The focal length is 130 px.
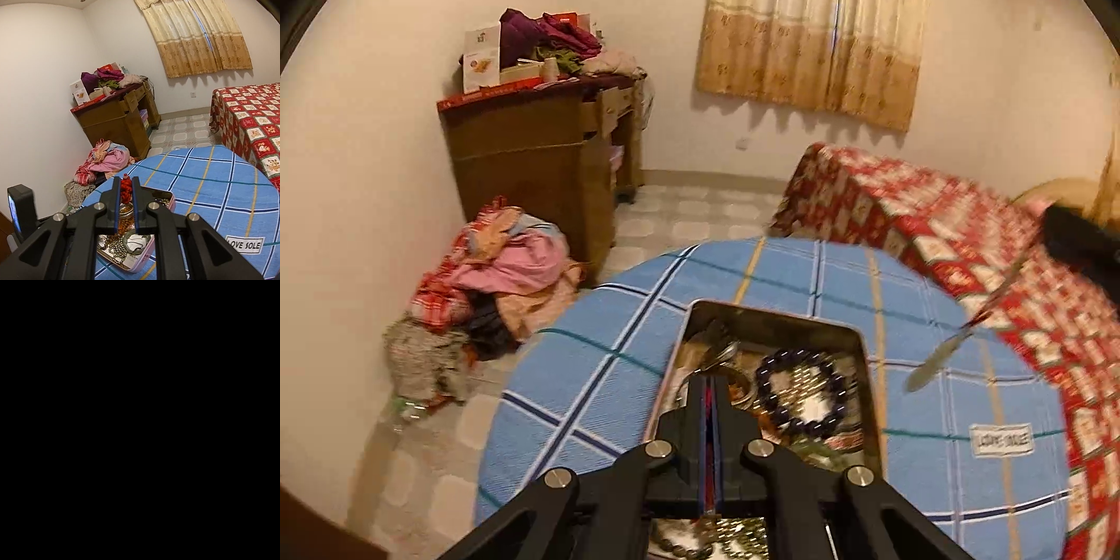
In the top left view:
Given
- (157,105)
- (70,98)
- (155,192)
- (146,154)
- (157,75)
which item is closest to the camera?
(155,192)

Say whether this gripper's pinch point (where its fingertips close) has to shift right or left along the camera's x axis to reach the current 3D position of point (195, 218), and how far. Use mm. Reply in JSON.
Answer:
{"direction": "right", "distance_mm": 49}

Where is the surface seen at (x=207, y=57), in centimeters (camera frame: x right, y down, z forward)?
(102.3, -121.8, 148.2)

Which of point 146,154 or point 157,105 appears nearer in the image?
point 146,154

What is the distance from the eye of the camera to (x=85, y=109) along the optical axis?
1251 mm

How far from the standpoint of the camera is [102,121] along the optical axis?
4.201 feet

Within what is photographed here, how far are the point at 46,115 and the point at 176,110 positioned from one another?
1952 mm

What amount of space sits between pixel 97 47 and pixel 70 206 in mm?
2386

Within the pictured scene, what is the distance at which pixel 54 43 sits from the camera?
3.301ft

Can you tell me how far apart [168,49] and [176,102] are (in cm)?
88.3

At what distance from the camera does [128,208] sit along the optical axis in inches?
11.91

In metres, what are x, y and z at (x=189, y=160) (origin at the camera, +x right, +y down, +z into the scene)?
(0.160, 0.064, 0.399)

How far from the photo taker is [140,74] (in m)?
2.015

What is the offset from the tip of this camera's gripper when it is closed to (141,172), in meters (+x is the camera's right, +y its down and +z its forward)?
(0.021, 0.063, 0.303)

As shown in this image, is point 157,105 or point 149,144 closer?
point 149,144

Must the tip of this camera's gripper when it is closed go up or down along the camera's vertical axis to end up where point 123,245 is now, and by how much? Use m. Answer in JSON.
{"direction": "down", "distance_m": 0.181}

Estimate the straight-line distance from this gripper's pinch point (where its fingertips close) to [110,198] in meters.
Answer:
0.043

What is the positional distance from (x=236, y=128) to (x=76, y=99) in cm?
139.1

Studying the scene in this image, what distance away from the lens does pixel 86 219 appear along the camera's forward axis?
0.194ft

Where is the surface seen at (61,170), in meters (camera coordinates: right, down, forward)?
(-0.747, 0.293, 1.079)

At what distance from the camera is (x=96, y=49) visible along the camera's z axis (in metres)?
1.754

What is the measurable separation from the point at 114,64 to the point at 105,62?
439mm

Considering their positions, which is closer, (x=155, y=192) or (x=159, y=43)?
(x=155, y=192)

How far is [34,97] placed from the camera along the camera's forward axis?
0.862 meters

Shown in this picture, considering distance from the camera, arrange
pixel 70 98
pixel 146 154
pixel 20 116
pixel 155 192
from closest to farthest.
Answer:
1. pixel 155 192
2. pixel 20 116
3. pixel 70 98
4. pixel 146 154

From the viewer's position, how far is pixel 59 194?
3.283 feet

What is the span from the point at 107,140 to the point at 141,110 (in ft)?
2.238
